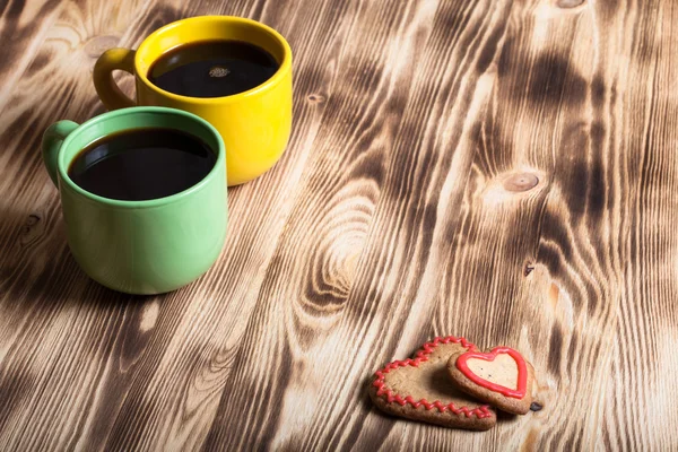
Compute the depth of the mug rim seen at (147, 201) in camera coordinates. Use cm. Roughly 67.2 cm
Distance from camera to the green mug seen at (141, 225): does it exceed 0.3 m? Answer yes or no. Yes
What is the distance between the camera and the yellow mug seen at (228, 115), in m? Roughly 0.749 m
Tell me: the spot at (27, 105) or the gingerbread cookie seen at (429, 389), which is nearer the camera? The gingerbread cookie seen at (429, 389)
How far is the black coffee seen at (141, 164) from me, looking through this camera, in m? Roughly 0.715 m
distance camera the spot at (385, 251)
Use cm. Roughly 77.7 cm
